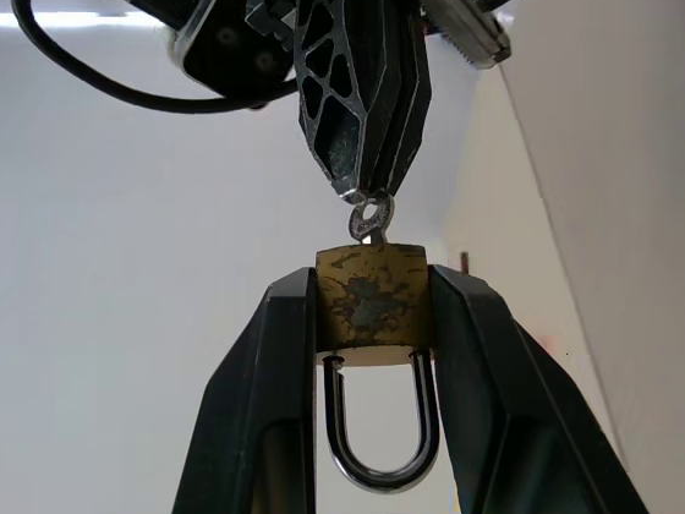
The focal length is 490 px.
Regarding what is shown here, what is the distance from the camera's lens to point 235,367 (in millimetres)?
70

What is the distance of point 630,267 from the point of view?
0.860 ft

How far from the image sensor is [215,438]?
0.060 meters

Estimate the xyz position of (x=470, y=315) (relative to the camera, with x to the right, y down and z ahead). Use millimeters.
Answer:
(20, 9, 78)

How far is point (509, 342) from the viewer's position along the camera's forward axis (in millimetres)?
71

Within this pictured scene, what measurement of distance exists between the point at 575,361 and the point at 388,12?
0.970ft

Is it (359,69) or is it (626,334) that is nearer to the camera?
(359,69)

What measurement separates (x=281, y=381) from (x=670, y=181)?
23.7 centimetres

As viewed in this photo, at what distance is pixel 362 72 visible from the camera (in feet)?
0.330

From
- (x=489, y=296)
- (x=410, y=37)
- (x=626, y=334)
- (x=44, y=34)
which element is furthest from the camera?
(x=626, y=334)

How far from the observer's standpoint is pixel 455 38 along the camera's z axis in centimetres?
13.2

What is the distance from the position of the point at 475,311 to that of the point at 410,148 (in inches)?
1.69

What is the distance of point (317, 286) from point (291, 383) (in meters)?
0.032

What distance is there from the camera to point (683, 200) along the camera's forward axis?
0.219 meters

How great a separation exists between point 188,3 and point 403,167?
11.7 cm

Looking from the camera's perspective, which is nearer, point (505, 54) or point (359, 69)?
point (359, 69)

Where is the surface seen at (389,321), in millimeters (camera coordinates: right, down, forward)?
(9, 12, 89)

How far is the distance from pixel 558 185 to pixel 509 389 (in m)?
0.346

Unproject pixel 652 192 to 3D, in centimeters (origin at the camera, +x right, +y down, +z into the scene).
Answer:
(15.5, -3.2, 24.3)

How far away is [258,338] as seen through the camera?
0.073m

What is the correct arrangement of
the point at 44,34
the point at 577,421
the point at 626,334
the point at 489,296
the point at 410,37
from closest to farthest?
the point at 577,421 → the point at 489,296 → the point at 410,37 → the point at 44,34 → the point at 626,334

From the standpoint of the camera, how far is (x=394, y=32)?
0.344 ft
